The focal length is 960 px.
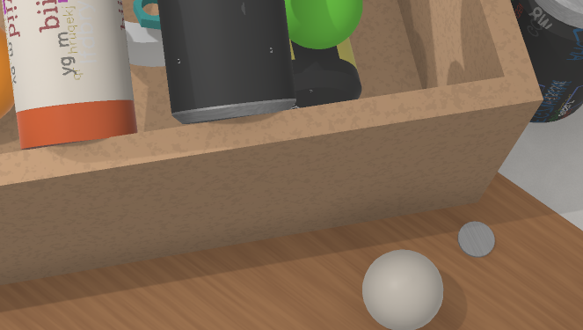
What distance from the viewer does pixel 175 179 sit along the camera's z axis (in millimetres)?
404

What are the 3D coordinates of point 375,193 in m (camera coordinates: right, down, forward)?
(0.041, 0.014, 0.470)

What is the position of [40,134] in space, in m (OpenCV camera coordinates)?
(-0.099, -0.012, 0.384)

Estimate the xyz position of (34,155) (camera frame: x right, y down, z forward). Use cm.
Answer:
(-10.1, -0.4, 38.2)

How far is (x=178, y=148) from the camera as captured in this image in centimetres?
38.7

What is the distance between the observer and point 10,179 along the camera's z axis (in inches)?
14.87

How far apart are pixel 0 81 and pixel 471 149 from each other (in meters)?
0.230

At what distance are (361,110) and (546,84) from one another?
0.139 metres

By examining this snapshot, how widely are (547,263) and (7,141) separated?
29.1cm

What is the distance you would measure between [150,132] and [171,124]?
0.432ft

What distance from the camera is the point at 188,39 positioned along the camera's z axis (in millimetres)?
385

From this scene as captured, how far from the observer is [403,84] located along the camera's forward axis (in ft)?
1.764

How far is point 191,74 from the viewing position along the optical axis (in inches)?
15.21

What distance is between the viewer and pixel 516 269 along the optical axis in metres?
0.501

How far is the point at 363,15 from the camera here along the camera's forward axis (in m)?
0.554

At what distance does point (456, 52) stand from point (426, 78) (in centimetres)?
5.9

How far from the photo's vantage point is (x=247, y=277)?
49.1 centimetres
